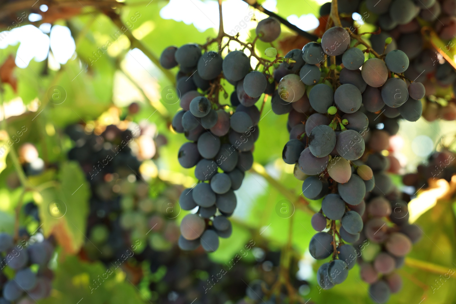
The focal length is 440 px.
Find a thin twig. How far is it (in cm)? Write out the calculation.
Location: (18, 215)
Endpoints: (14, 242), (24, 187)
Size in the image = √((24 - 14)² + (242 - 187)²) = 56 px
Actual size ≈ 4.8 cm
Distance from the camera = focal length × actual size / size in the image = 440 × 4.8 / 56 = 37.7 cm
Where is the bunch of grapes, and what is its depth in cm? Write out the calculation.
Location: (341, 136)
Endpoints: (329, 287), (346, 30)
Size in the image = √((346 - 329)² + (287 - 30)²) = 258 px
Actual size ≈ 15.4 cm
Distance from the camera = focal length × actual size / size in the image = 440 × 15.4 / 258 = 26.3 cm
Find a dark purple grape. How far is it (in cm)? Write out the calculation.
Location: (322, 141)
Endpoints: (318, 157), (325, 125)
Size in the image = √((325 - 318)² + (157 - 125)²) = 33 px
Actual size ≈ 1.8 cm
Distance from the camera = focal length × actual size / size in the image = 440 × 1.8 / 33 = 24.0 cm
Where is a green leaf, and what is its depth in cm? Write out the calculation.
Location: (66, 207)
Endpoints: (65, 250), (69, 161)
Size in the image = √((69 - 65)² + (250 - 161)²) = 89 px
Actual size ≈ 8.7 cm
Distance from the camera = focal length × actual size / size in the image = 440 × 8.7 / 89 = 43.0 cm
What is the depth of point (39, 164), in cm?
46.5
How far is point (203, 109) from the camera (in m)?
0.27
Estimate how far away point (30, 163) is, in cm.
46.2
